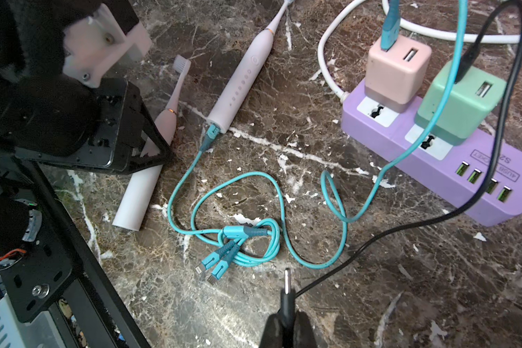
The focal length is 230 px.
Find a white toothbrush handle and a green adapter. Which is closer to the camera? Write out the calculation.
White toothbrush handle: at (223, 113), depth ≈ 25.5 cm
Green adapter: at (477, 93), depth ≈ 15.1 cm
Comparison: 15.1 < 25.5
Answer: green adapter
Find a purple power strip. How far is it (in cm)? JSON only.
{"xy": [449, 168], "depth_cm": 18.4}
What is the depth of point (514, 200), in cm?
16.9
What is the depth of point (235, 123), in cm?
27.3
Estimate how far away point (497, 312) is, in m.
0.174
